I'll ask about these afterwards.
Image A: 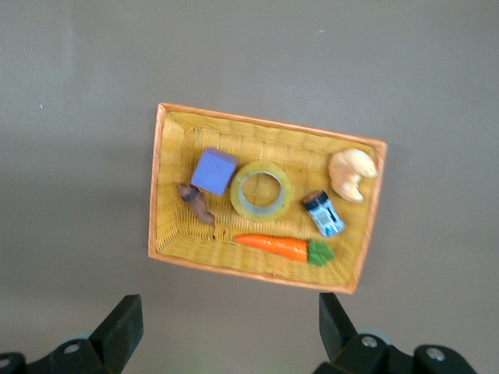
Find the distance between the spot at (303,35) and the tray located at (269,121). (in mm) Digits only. 179
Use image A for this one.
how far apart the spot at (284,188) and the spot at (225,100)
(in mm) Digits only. 199
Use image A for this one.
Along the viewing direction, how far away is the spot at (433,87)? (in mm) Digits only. 541
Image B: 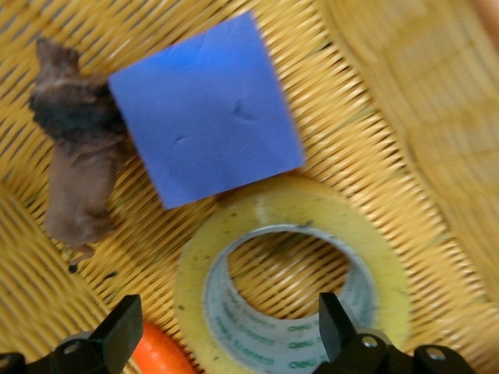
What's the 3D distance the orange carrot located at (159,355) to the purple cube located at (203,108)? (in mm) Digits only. 160
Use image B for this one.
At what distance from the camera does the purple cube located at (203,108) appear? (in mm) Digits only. 109
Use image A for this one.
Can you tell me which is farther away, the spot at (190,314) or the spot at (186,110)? spot at (190,314)
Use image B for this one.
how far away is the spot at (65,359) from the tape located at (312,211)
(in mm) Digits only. 102
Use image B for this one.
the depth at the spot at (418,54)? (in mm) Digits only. 122
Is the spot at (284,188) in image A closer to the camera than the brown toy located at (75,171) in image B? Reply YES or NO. NO
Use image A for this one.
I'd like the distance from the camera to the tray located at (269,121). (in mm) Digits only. 497
